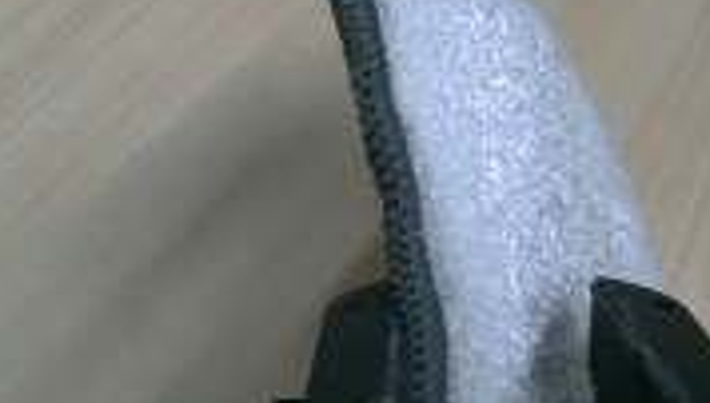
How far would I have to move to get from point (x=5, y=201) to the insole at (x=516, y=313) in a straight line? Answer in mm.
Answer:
97 mm
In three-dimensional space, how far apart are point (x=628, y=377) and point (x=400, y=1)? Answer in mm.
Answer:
73 mm
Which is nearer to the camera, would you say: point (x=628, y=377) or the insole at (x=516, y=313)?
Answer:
point (x=628, y=377)
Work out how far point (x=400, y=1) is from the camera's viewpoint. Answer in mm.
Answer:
137 mm
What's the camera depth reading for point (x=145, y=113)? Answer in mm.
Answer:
177 mm
